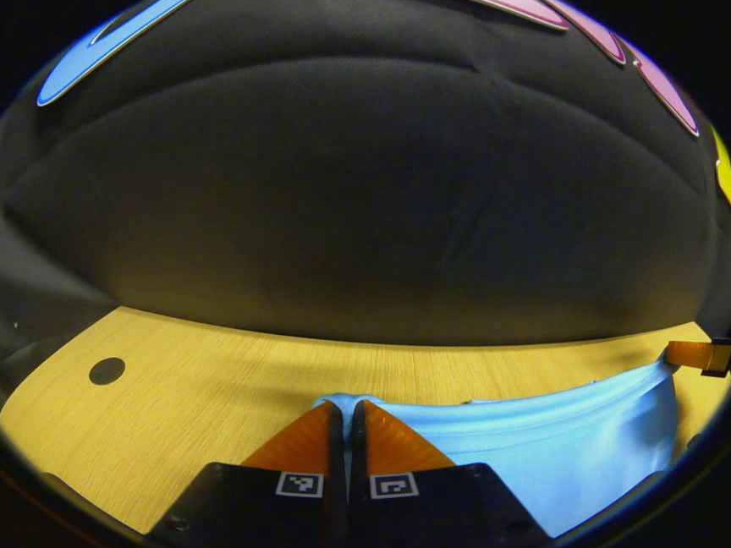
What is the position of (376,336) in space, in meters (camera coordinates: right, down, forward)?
(0.010, 0.061, 0.228)

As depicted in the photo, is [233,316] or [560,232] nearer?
[560,232]

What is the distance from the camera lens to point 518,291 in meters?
0.19

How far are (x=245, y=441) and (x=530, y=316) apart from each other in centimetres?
25.4

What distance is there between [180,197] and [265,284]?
0.329ft

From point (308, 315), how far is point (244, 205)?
11.2cm

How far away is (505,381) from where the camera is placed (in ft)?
0.63

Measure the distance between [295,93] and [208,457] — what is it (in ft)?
0.85

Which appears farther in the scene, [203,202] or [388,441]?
[203,202]

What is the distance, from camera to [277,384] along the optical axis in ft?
0.62

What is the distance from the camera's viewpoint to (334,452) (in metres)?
0.08

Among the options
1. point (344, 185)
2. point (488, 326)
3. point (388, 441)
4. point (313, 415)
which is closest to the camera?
point (388, 441)

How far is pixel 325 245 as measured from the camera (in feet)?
0.57

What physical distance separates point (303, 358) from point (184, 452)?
13.7cm

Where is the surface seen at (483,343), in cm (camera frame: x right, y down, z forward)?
(11.2, 7.3, 23.0)

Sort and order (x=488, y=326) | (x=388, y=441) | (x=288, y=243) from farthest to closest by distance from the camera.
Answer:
(x=488, y=326)
(x=288, y=243)
(x=388, y=441)

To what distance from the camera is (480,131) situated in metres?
0.12

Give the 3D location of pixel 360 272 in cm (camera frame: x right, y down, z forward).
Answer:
(-0.4, -0.1, 18.7)

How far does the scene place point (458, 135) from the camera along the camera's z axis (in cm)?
12.6

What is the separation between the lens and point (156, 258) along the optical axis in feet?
0.61

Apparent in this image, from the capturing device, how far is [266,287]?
0.20 metres

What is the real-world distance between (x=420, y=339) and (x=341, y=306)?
0.08 metres

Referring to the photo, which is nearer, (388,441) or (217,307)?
(388,441)
